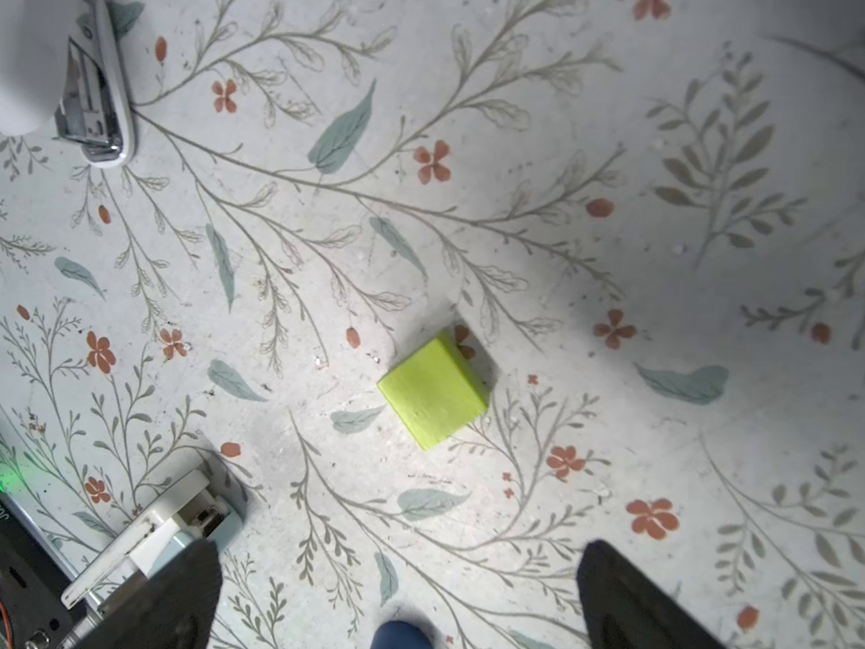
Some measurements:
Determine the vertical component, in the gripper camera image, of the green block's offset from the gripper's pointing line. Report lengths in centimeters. up by 0.9
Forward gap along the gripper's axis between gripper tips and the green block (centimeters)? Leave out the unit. 5.6
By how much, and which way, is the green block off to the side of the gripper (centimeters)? right by 1.3
